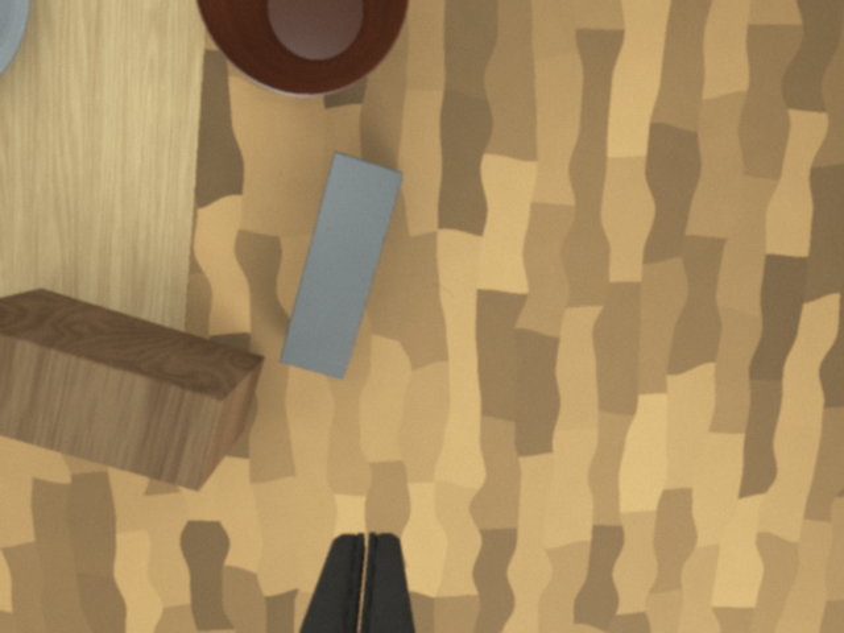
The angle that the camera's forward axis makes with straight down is 12°.
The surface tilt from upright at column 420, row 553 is 90°.
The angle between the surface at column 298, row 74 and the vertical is 39°.
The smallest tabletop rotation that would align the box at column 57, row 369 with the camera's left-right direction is 18°.
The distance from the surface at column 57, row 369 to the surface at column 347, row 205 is 15.9 centimetres.
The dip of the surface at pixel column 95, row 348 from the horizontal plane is 90°.
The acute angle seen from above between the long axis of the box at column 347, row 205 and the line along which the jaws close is 72°.
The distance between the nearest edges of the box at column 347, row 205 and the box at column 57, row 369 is 1.7 centimetres.
